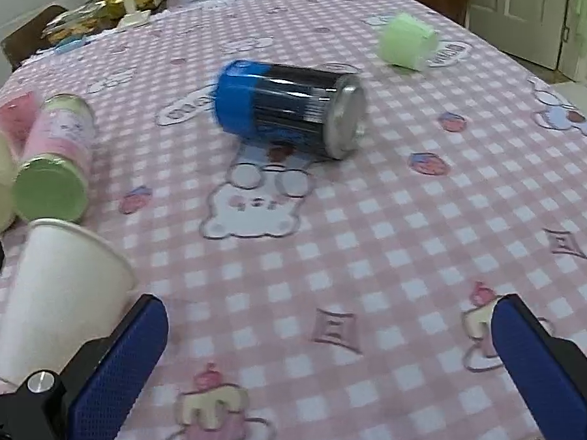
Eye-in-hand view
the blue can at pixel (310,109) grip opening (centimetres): 5.7
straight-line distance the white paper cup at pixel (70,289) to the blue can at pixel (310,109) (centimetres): 19.1
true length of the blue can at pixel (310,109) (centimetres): 12.1
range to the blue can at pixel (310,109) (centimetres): 27.8
